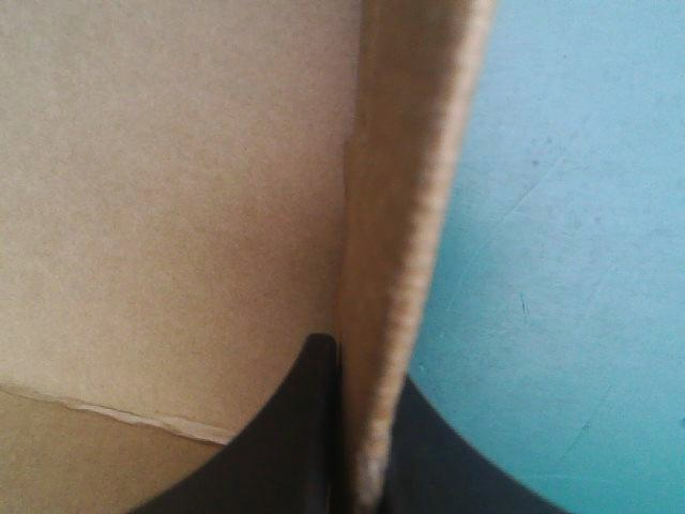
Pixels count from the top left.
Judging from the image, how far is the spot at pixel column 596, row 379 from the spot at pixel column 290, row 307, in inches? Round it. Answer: 5 inches
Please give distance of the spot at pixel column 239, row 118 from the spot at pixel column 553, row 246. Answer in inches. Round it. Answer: 5 inches
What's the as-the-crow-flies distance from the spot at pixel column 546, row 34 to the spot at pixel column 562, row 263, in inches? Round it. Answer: 3 inches
